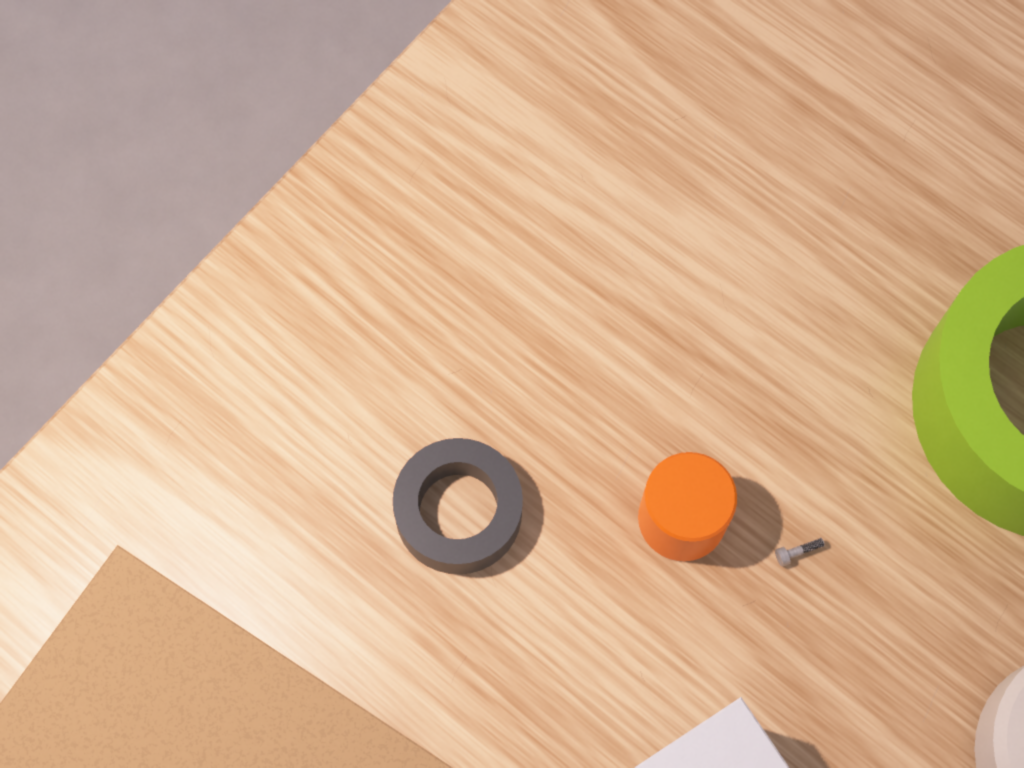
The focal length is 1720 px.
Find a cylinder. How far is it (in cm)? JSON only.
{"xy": [687, 506], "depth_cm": 67.4}
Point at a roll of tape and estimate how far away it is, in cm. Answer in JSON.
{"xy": [446, 465], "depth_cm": 70.0}
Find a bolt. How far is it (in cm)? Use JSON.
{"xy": [797, 551], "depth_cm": 70.0}
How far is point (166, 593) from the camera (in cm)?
67.0
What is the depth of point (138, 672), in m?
0.66
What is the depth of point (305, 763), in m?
0.65
